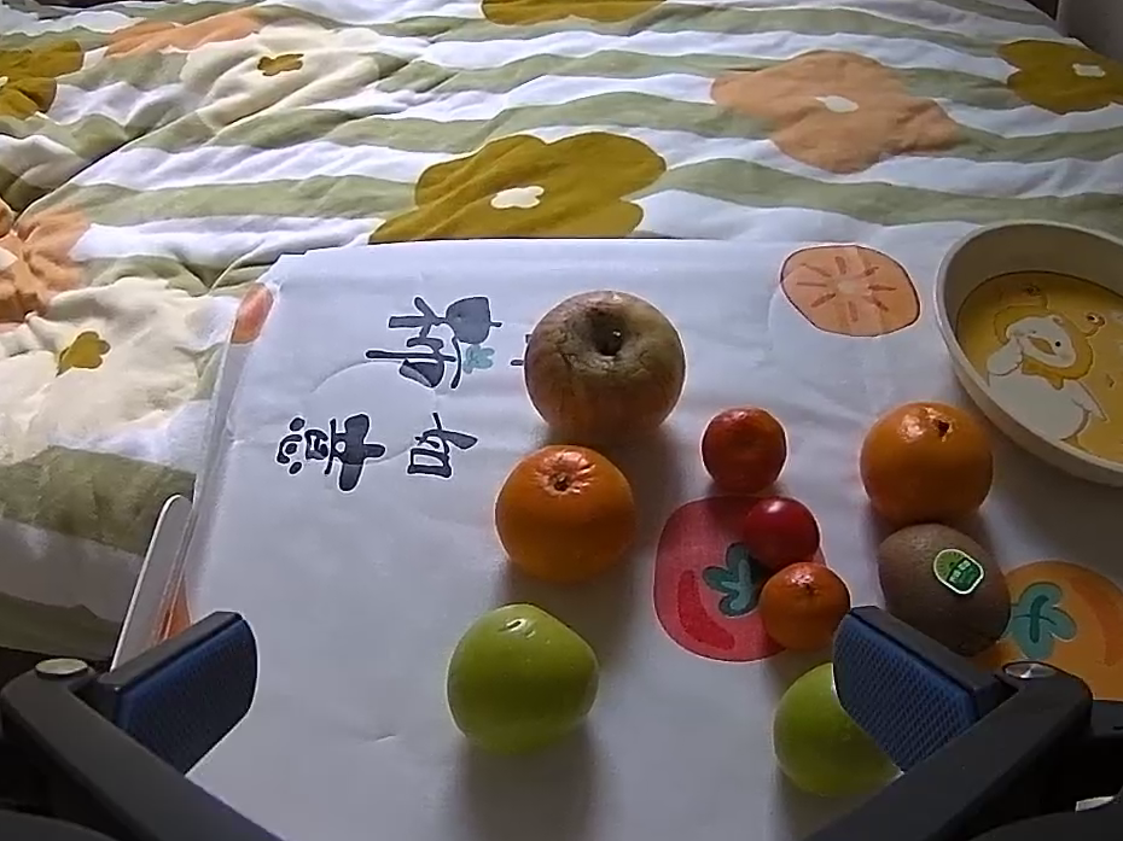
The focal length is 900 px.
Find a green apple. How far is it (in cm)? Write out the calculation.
Position in the image: (522, 677)
Edges: (475, 744), (562, 622)
Span in the image = √((562 − 475)² + (744 − 622)²) = 150 px
Physical span ≈ 5.5 cm
Distance from the camera = focal length × physical span ÷ span in the image = 900 × 5.5 ÷ 150 = 33.0 cm
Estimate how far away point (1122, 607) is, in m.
0.349
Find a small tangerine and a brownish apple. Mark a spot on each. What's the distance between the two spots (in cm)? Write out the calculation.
Small tangerine: at (743, 448), depth ≈ 39.2 cm
Brownish apple: at (606, 363), depth ≈ 39.3 cm
Gap across the image ≈ 7.1 cm
Depth gap = 39.3 − 39.2 = 0.1 cm
Straight-line distance = √(gap across the image² + depth gap²) = √(7.1² + 0.1²) = 7.1 cm
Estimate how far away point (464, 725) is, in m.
0.312
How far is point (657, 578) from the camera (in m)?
0.382
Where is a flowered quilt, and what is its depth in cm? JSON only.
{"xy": [562, 110], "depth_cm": 97.3}
